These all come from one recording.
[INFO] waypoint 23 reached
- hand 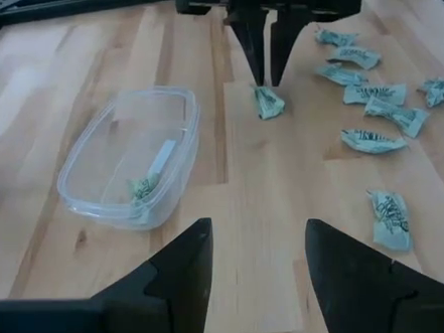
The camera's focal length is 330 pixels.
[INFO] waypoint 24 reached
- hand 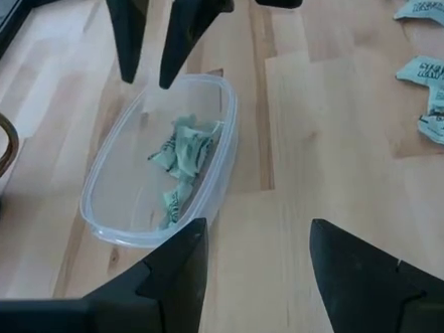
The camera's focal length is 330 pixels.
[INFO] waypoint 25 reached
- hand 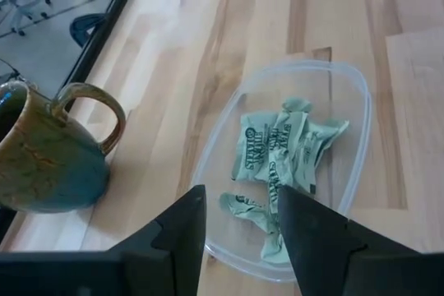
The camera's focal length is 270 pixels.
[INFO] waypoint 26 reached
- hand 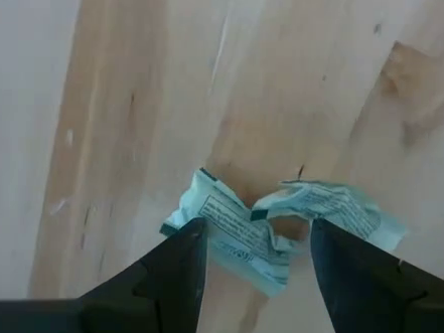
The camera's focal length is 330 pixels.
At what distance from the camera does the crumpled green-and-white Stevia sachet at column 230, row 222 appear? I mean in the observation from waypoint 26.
Maybe 10.7 centimeters.
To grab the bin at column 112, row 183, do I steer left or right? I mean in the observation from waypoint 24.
Going by the photo, left.
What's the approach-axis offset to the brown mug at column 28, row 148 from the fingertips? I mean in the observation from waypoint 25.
Approx. 8.7 centimeters.
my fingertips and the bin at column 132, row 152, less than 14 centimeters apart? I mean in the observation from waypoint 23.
No
